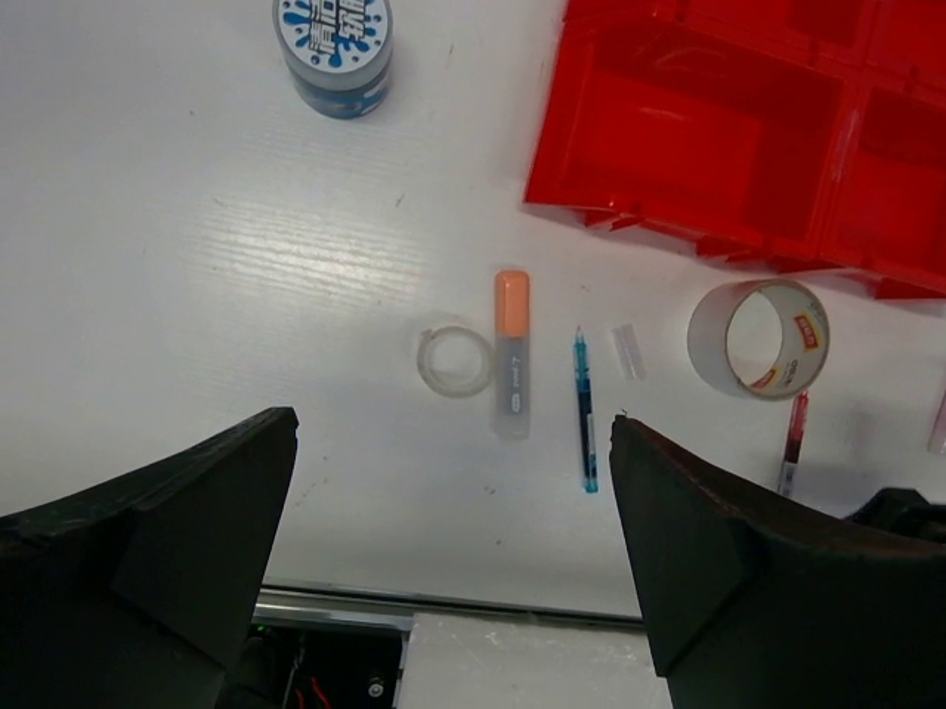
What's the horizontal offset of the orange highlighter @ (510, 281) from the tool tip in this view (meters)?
right 0.030 meters

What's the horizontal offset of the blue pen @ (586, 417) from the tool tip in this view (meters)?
right 0.086 meters

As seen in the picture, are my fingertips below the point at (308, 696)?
no

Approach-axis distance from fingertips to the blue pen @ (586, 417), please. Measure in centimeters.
15.4 centimeters

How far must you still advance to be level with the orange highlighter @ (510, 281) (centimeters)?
21.0 centimeters

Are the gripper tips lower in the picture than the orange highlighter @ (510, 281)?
yes

